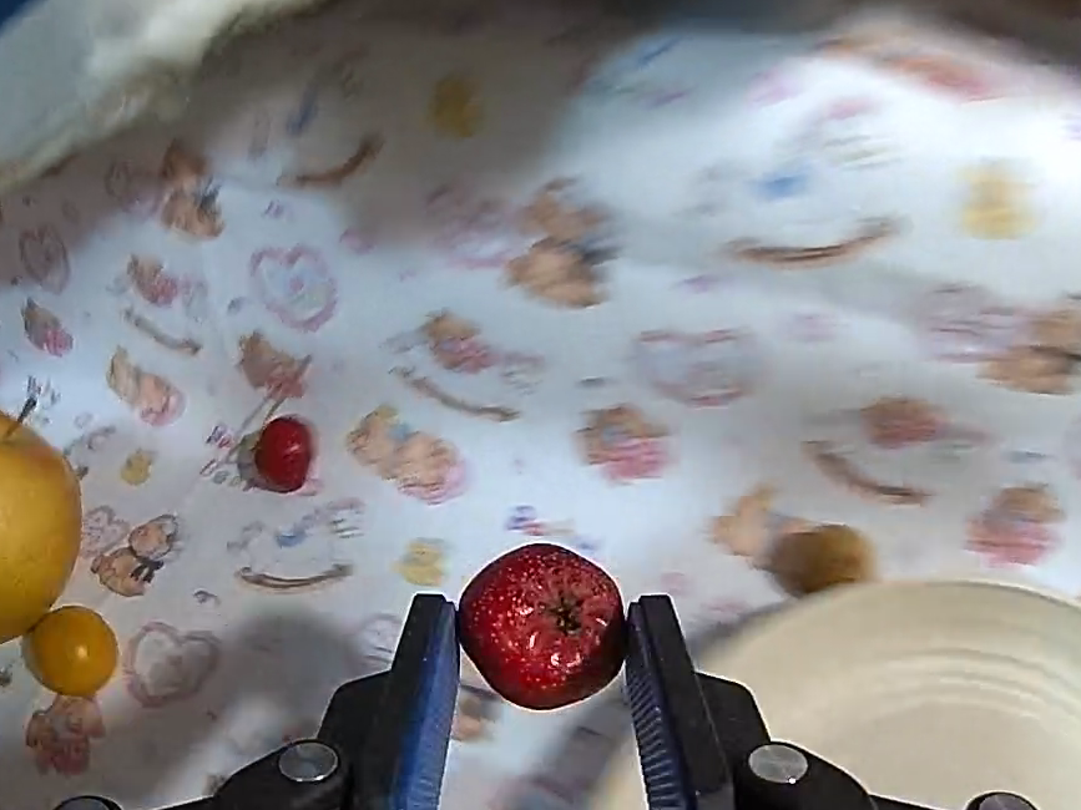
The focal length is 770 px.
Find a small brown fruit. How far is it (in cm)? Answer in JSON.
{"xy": [819, 555], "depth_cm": 21.5}
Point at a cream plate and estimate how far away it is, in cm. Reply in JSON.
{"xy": [999, 722], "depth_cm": 16.5}
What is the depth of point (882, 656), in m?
0.185
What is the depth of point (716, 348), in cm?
20.0
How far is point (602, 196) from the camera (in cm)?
18.1
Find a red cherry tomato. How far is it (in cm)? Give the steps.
Location: (283, 452)
Opposite edges: (283, 416), (283, 492)
Apparent size = 492 - 416 = 76 px
Physical size ≈ 2.7 cm
Distance from the camera = focal length × physical size / apparent size = 770 × 2.7 / 76 = 27.4 cm
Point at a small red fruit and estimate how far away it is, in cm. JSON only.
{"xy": [542, 623], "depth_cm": 11.4}
